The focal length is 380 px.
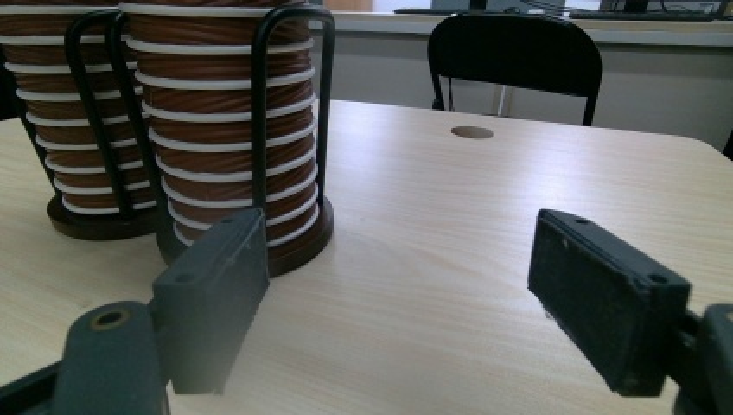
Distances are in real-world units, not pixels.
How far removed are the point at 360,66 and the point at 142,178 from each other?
152.8 cm

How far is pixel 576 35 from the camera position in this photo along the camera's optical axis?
79.1 centimetres

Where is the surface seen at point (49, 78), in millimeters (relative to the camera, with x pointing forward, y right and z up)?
(200, -169, 69)

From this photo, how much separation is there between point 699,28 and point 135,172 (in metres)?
1.633

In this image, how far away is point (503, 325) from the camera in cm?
17.8

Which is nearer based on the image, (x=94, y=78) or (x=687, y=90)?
(x=94, y=78)

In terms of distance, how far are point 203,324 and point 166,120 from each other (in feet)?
0.457

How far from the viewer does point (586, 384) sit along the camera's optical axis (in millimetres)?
150

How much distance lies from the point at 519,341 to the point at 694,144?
1.312 ft

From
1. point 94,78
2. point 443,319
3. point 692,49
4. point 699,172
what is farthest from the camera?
point 692,49

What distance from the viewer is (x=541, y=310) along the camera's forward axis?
18.7cm

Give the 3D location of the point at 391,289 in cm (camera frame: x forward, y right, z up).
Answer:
(20.0, 1.4, -4.4)

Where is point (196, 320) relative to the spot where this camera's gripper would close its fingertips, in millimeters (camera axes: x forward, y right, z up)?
(-45, -39, -14)

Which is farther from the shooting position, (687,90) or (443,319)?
(687,90)

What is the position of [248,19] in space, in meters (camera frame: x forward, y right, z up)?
(0.157, -0.049, 0.078)

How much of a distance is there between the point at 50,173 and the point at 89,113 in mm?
87

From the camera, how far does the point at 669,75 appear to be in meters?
1.273

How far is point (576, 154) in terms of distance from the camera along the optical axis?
38.0cm

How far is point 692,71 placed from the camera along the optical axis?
1249mm

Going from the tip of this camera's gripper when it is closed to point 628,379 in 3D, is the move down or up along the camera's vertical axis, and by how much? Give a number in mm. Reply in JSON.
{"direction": "down", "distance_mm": 25}

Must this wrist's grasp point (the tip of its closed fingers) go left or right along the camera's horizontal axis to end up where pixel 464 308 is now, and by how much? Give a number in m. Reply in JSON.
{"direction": "right", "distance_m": 0.040}

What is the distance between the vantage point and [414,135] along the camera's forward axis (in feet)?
1.411

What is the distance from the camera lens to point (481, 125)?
18.48 inches

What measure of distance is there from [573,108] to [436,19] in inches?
24.27

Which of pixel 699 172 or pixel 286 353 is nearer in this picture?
pixel 286 353

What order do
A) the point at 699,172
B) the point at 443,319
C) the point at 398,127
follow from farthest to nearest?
the point at 398,127 → the point at 699,172 → the point at 443,319

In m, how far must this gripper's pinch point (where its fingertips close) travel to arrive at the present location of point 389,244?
0.126
